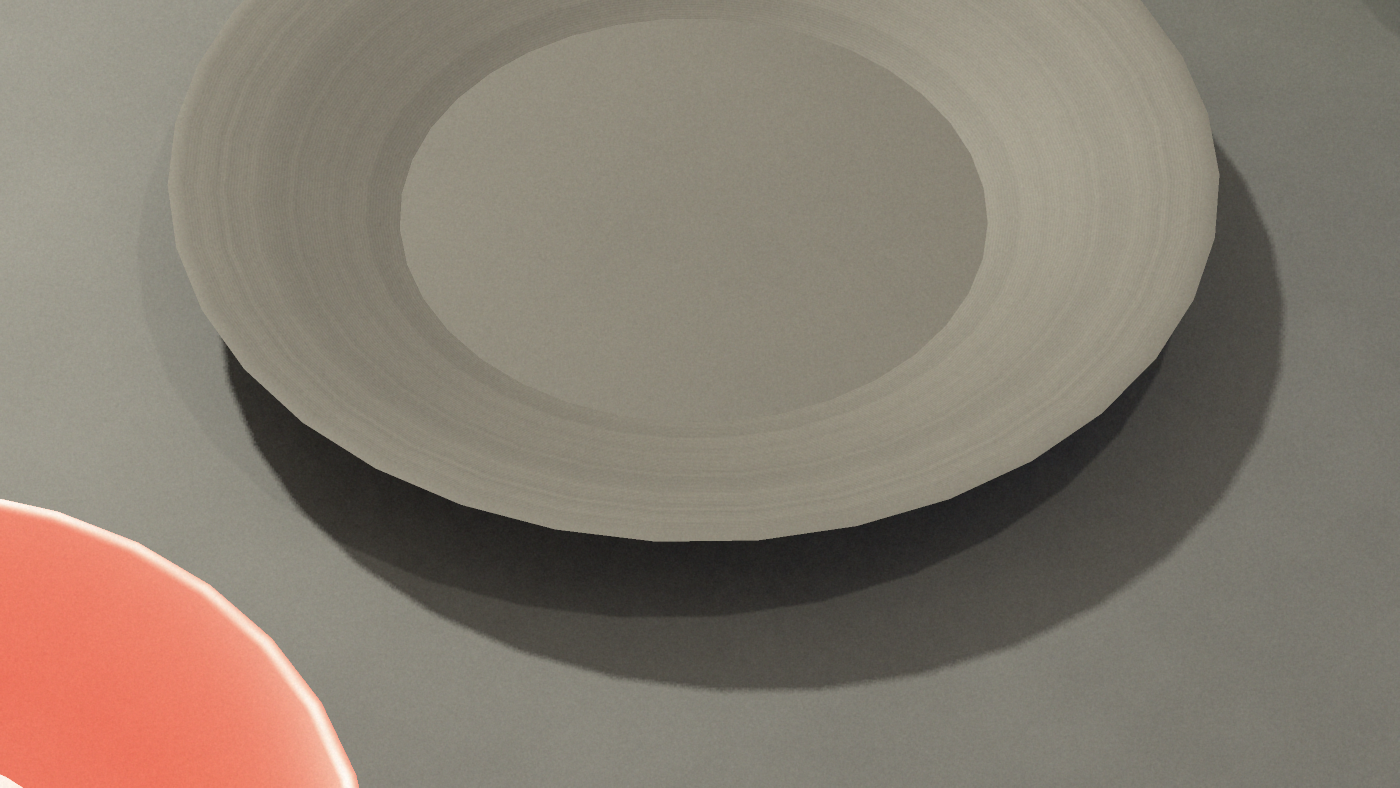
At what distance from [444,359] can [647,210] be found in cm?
5.9

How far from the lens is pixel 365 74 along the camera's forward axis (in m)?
0.708

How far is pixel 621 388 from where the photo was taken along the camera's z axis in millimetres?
656

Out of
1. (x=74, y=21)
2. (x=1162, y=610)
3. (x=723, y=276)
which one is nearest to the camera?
(x=1162, y=610)

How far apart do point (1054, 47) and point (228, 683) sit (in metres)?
0.231

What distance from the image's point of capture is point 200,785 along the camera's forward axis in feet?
1.901

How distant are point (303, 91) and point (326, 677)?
5.60 inches

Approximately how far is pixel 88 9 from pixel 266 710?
216mm

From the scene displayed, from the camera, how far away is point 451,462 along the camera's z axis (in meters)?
0.625

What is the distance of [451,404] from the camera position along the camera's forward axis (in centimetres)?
64.4

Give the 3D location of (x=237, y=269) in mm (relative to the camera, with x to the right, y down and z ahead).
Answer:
(-88, -24, 658)

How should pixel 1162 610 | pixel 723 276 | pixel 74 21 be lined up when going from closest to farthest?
pixel 1162 610 < pixel 723 276 < pixel 74 21

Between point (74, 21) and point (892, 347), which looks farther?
point (74, 21)

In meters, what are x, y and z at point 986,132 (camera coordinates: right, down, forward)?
(0.058, -0.053, 0.704)

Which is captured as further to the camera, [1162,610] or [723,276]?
[723,276]

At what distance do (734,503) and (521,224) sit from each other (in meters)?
0.096

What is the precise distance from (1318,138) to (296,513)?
227mm

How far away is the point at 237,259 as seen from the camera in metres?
0.661

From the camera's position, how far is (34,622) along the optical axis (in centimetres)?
60.0

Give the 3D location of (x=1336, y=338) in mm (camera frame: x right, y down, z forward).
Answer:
(124, -11, 673)

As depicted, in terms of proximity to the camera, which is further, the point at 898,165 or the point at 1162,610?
the point at 898,165

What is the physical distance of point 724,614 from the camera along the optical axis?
62.3cm

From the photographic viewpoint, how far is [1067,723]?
1.990 ft
